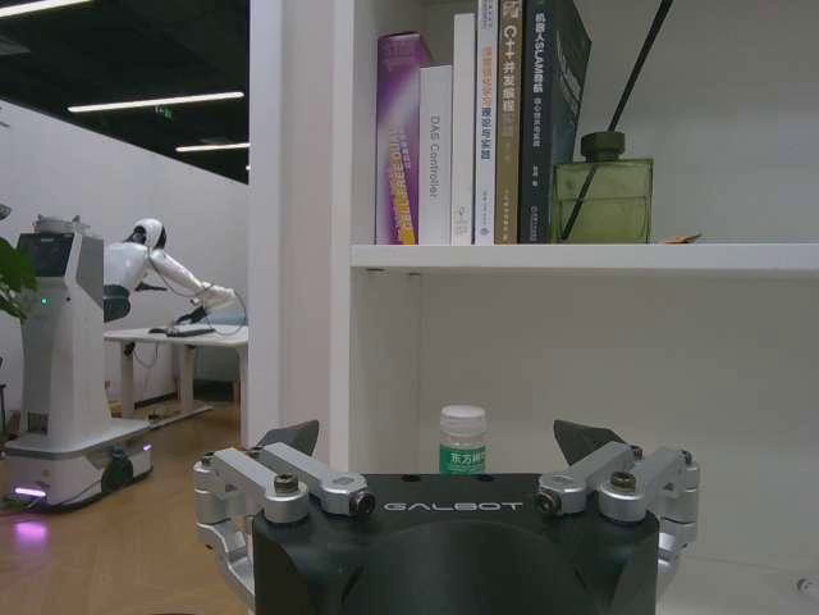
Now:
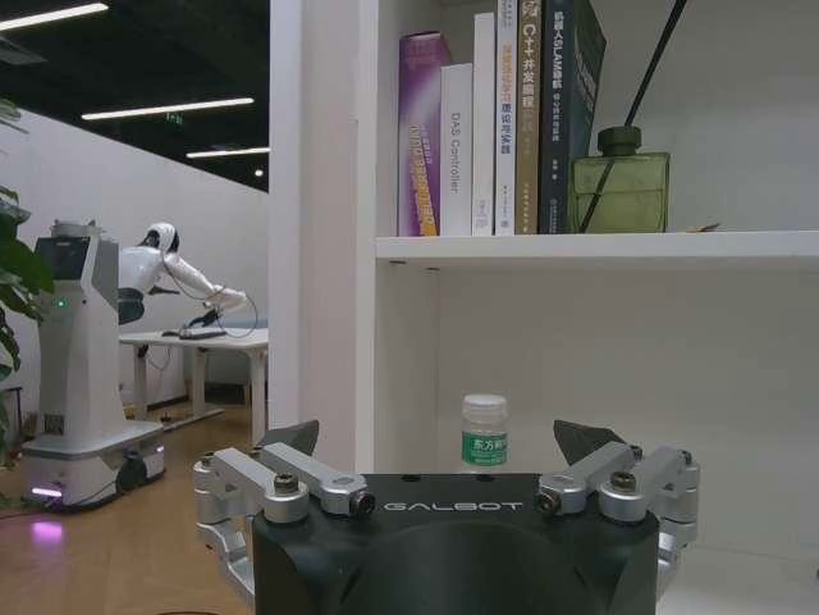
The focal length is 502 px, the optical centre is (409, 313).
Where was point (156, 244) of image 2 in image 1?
[143, 240]
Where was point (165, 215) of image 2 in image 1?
[152, 211]
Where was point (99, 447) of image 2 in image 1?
[83, 446]
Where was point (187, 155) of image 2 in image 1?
[176, 150]
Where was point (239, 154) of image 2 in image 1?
[230, 148]
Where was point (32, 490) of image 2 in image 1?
[15, 489]
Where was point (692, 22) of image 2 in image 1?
[678, 24]
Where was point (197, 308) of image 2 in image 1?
[185, 305]
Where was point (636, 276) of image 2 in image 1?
[620, 282]
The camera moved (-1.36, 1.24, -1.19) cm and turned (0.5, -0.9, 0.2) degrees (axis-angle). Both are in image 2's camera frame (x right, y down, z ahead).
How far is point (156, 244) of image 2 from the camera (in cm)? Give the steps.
Match in image 1: (143, 240)
Lens distortion: small
With the camera's turn undone = (143, 240) rotated by (-0.5, 0.9, -0.2) degrees = (153, 246)
Disparity in x = 153 − 156 = -3 px, too small to triangulate
Estimated depth ≈ 275.7 cm
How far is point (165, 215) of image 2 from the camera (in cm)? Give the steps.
Match in image 1: (152, 211)
Lens distortion: small
With the camera's turn undone = (152, 211) rotated by (-0.5, 0.9, -0.2) degrees = (162, 217)
Disparity in x = 162 − 165 = -3 px, too small to triangulate
Estimated depth ≈ 423.7 cm
